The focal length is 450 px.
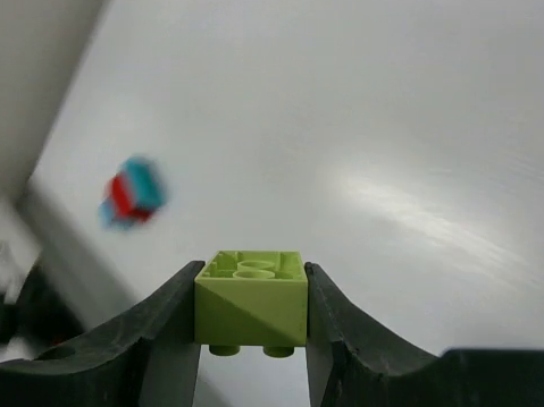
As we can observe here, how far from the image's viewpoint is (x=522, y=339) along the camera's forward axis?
11.49 inches

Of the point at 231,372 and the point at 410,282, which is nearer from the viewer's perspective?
the point at 410,282

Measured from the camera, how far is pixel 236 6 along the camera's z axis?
52.7cm

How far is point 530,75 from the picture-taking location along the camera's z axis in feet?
1.067

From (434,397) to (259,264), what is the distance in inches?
4.25

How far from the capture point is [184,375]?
0.362ft

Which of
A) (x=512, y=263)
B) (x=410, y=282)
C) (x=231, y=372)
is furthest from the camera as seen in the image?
(x=231, y=372)

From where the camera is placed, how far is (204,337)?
123 mm

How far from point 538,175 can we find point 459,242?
0.070 m

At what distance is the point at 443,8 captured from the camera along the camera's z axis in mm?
377

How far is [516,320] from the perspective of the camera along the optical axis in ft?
0.972

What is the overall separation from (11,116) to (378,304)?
2.225 ft

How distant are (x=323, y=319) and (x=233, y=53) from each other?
46.4 centimetres

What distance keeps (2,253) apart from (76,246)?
0.674 ft

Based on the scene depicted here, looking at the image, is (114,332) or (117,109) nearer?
(114,332)

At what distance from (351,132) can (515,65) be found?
0.446 ft

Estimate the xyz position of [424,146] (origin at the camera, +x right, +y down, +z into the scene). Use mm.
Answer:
(123, -46, 360)

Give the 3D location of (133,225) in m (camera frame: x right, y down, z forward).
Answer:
(-0.172, 0.027, 0.553)

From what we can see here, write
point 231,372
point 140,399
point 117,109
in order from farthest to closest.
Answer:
point 117,109 > point 231,372 > point 140,399

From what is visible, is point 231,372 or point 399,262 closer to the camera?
point 399,262

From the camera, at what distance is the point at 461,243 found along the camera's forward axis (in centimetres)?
32.8

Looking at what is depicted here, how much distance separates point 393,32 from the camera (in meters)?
0.399

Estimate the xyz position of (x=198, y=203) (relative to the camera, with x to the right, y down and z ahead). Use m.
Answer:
(-0.082, 0.000, 0.495)
